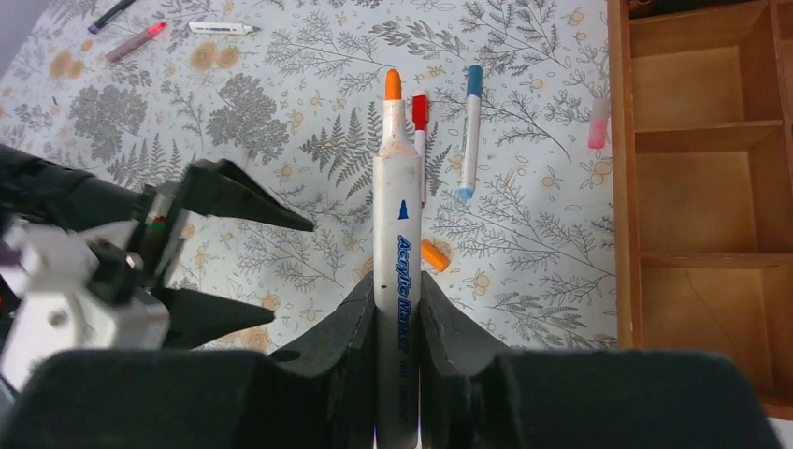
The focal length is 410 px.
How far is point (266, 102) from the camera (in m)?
0.45
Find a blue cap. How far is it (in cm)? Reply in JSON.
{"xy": [474, 70], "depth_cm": 36.2}
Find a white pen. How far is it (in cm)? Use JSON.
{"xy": [199, 27], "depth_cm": 50.3}
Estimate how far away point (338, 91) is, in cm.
41.8
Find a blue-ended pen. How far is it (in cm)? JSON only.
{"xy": [467, 187], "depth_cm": 34.1}
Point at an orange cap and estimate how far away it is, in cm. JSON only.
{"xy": [433, 256], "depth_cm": 34.2}
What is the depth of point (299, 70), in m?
0.44
